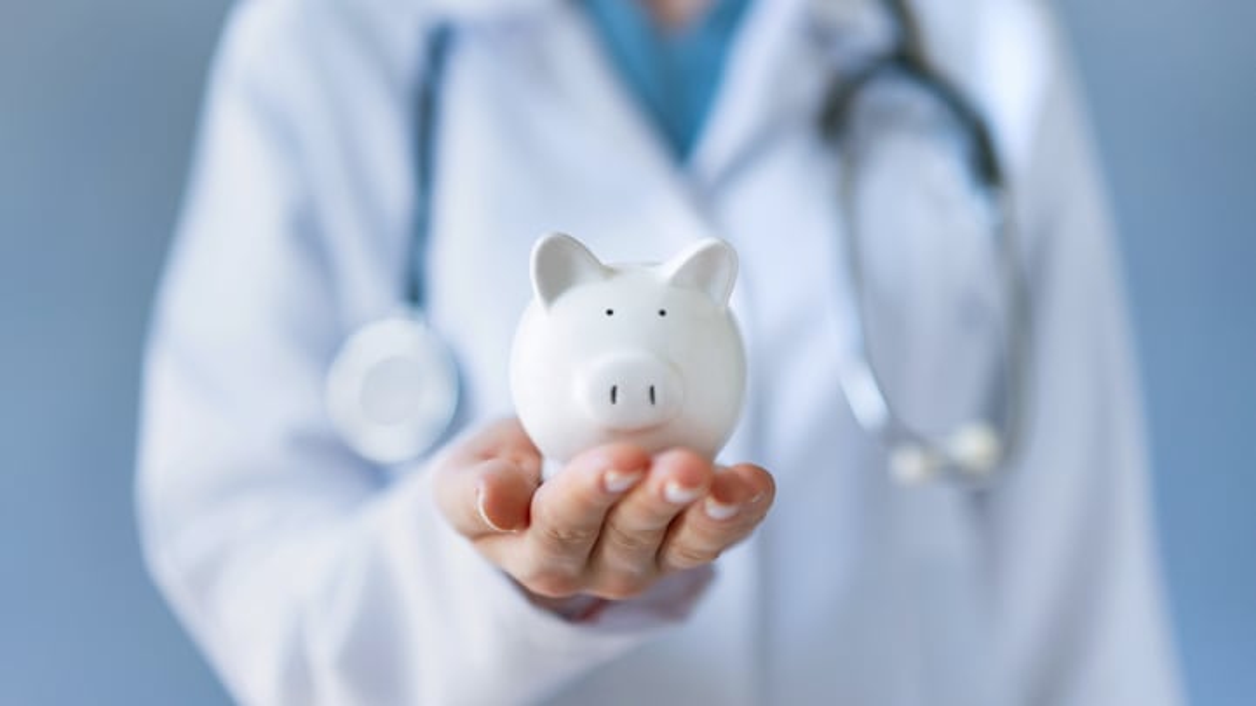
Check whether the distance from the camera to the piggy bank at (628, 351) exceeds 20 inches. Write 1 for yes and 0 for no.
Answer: 1
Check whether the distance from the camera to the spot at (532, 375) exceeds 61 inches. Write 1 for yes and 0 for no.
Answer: 0
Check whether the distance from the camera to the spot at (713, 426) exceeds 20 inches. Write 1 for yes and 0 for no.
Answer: 1
